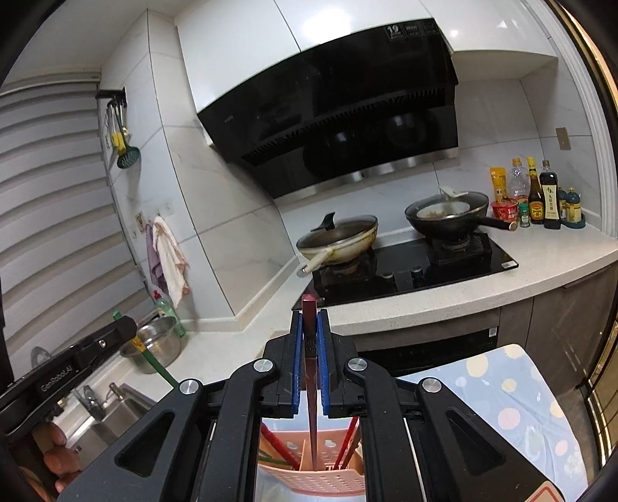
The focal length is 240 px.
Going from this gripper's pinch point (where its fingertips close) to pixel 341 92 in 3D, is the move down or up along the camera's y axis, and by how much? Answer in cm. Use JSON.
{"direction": "up", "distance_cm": 55.6}

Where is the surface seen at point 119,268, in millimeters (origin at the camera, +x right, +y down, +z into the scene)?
(-819, 37, 789)

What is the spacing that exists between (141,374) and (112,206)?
727 mm

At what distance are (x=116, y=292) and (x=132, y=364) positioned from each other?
0.30m

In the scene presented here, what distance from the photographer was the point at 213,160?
805 mm

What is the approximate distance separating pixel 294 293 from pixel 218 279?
1.037 ft

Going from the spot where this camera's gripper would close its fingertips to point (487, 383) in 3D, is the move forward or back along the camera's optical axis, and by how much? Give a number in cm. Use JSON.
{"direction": "forward", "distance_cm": 19.5}

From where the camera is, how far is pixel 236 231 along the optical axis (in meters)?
0.87

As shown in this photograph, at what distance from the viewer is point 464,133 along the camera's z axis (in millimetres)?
791

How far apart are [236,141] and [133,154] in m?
0.40

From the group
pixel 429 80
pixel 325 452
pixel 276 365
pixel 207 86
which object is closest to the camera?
pixel 276 365

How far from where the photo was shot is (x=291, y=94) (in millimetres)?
632

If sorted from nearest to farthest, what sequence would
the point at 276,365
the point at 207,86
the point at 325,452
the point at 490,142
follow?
the point at 276,365 < the point at 325,452 < the point at 207,86 < the point at 490,142

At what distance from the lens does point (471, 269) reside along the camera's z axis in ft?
2.00

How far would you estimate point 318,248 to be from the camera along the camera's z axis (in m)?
0.79

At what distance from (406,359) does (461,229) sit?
0.44 meters

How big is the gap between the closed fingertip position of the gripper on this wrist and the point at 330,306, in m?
0.63

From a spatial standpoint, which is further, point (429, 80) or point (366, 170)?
point (366, 170)

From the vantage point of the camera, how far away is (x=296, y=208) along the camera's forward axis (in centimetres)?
118.2

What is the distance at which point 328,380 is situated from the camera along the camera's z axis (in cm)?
7.0

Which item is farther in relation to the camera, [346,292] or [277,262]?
[277,262]

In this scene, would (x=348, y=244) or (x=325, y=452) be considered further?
(x=348, y=244)

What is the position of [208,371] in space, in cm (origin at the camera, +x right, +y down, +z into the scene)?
(-29.5, 32.3, 59.4)

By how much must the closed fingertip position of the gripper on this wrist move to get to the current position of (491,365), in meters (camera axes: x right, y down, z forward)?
(0.371, 0.181, 0.222)

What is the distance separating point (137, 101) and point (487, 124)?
146.0 cm

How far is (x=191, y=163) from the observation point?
699 mm

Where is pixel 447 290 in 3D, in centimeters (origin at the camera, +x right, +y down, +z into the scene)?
(37.6, 8.5, 57.9)
